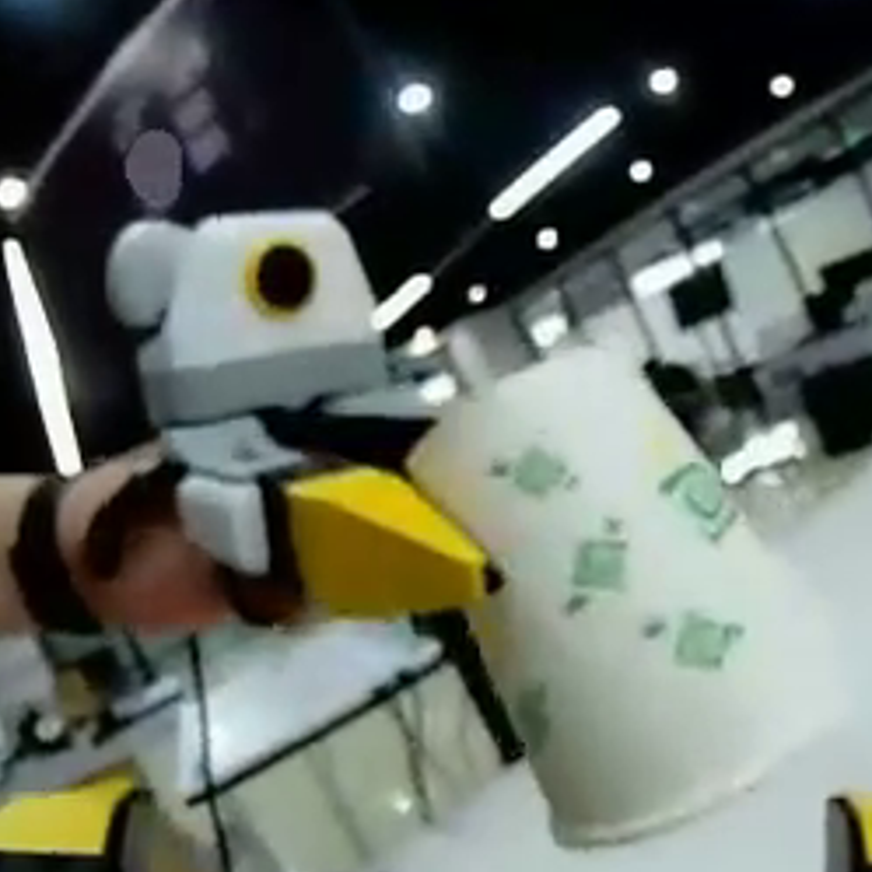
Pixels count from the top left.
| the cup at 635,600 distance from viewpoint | 120 mm |
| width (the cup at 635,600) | 54 mm |
